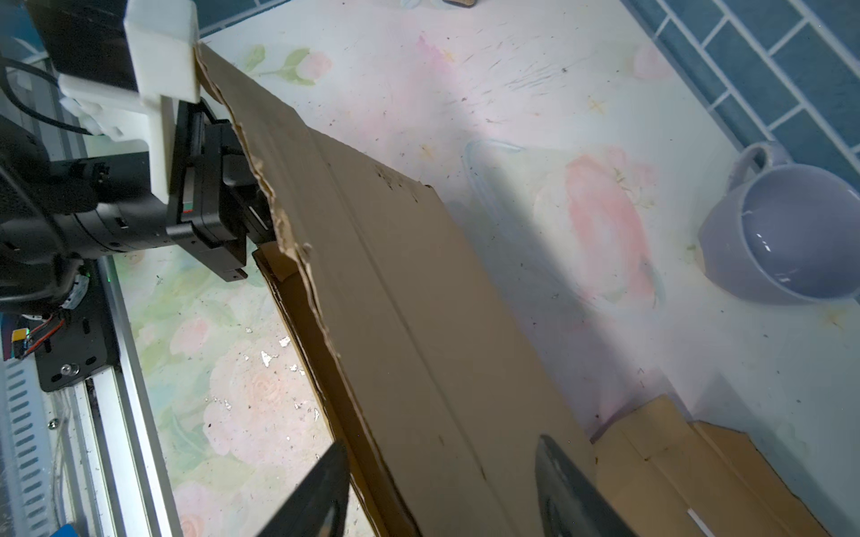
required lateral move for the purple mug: Right.
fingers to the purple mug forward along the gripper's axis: 233 mm.
